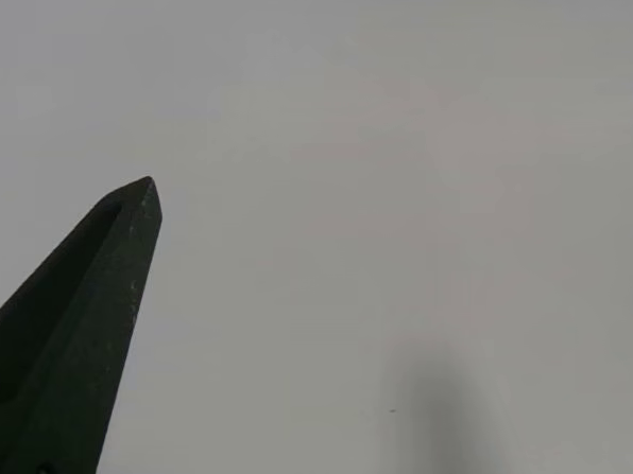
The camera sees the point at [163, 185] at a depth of 0.279 m.
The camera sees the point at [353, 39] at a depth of 0.337 m.
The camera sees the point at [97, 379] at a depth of 0.093 m.
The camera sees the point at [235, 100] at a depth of 0.314 m.
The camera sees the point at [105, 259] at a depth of 0.098 m.
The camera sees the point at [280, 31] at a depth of 0.351 m.
